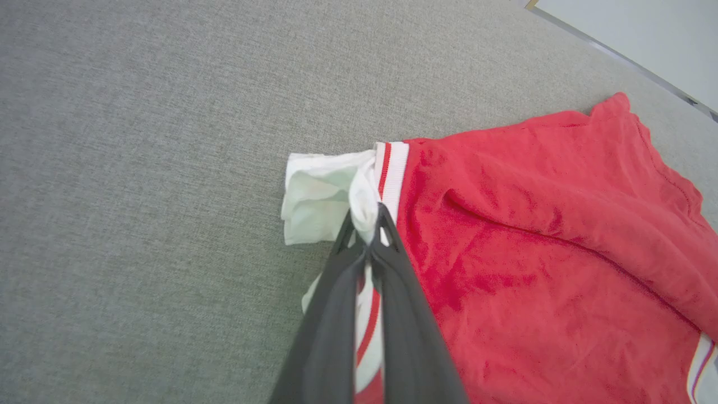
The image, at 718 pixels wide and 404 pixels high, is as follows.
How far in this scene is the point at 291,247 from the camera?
0.480 feet

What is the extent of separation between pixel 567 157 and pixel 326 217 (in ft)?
0.653

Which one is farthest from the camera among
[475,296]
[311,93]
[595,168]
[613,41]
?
[613,41]

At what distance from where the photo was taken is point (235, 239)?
140mm

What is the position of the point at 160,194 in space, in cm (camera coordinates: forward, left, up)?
(13.6, 9.9, -0.1)

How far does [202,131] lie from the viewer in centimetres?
15.0

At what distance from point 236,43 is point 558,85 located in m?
0.277

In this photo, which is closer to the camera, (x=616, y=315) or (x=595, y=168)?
(x=616, y=315)

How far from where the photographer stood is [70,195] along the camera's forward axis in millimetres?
125

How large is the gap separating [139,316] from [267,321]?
0.057 metres

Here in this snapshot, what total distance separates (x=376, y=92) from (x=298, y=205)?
99 millimetres

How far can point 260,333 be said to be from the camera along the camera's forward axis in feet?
0.439

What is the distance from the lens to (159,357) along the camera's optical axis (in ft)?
0.392

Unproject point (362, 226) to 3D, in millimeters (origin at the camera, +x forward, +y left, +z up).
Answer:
(88, -2, -11)

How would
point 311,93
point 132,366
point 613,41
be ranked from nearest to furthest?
point 132,366 → point 311,93 → point 613,41

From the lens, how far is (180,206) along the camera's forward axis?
0.448 feet

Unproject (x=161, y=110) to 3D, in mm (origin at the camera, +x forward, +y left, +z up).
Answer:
(148, 108, 45)

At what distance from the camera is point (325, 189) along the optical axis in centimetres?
13.7

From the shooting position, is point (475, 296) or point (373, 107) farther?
point (373, 107)

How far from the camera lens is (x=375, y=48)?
0.660ft

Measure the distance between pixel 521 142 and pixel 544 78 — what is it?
9.9 cm

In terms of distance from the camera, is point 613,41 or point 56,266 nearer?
point 56,266

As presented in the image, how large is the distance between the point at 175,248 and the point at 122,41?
130 mm
